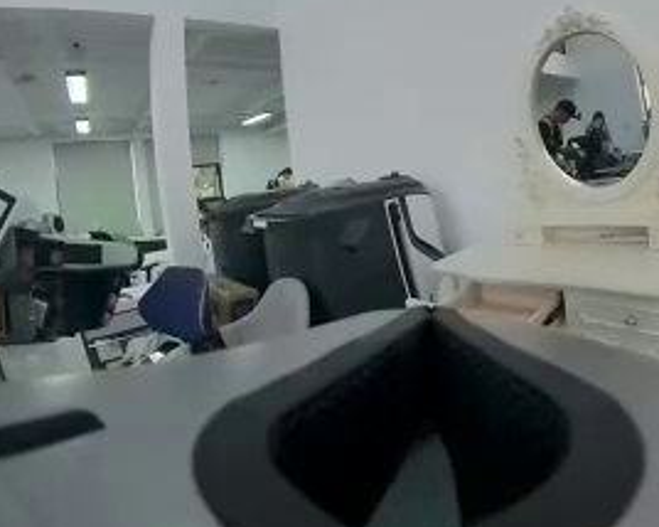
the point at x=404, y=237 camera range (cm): 146.3
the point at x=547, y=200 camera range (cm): 125.9
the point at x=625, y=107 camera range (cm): 91.2
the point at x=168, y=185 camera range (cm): 255.8
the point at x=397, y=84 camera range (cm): 176.3
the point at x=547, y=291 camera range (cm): 102.7
